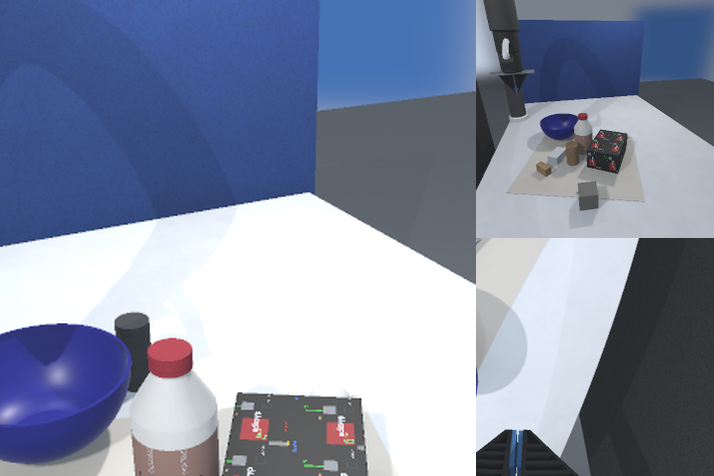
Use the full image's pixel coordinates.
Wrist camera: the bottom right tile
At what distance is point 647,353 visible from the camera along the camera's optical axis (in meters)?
0.63

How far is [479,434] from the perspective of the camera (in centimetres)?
39.8

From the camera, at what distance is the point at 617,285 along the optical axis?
0.32 metres

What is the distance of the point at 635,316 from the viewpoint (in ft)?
2.39

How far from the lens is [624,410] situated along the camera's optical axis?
0.69 metres

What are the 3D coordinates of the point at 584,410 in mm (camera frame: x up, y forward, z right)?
(-215, 1003, -38)

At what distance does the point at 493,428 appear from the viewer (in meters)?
0.40

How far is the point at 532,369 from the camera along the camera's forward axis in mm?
353

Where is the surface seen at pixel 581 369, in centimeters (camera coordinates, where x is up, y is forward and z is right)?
(-1.8, 37.1, -2.1)

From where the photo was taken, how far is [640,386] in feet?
2.08

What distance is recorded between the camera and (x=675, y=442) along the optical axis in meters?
0.46
